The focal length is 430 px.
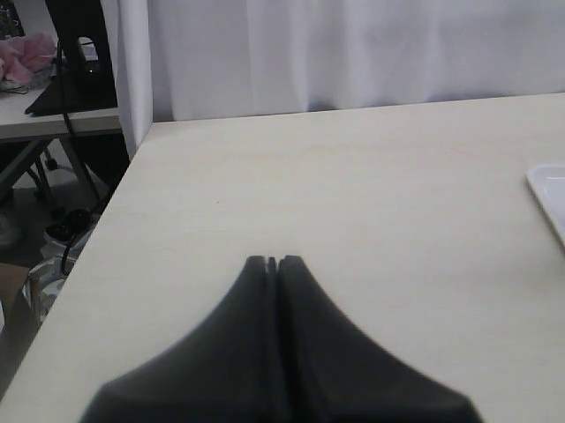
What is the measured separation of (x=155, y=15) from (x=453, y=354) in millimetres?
553

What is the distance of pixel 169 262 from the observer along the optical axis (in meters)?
0.415

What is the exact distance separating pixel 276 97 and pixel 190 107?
13.6cm

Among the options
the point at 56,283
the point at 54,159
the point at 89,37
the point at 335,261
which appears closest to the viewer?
the point at 335,261

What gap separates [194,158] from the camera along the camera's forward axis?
1.921 ft

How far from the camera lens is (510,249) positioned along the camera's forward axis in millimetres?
381

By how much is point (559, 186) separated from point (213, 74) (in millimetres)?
465

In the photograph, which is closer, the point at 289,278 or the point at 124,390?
the point at 124,390

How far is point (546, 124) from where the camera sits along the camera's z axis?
57.3 centimetres

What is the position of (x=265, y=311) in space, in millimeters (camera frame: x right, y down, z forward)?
(-3, 24, 87)

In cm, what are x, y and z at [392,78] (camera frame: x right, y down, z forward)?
(16.6, -16.9, 65.0)

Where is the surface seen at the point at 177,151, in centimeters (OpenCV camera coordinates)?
(-14.5, -5.7, 60.7)

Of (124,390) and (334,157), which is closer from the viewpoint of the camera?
(124,390)

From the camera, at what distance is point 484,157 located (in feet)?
1.696

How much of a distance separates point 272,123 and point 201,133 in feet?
0.349

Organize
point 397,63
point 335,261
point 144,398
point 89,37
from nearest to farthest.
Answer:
point 144,398
point 335,261
point 397,63
point 89,37

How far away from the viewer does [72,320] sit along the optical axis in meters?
0.368

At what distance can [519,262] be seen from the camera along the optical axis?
367mm

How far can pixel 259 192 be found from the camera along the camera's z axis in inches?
19.70

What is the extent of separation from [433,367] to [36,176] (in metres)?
1.648

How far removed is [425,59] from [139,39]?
40.5cm

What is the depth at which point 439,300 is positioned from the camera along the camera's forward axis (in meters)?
0.340
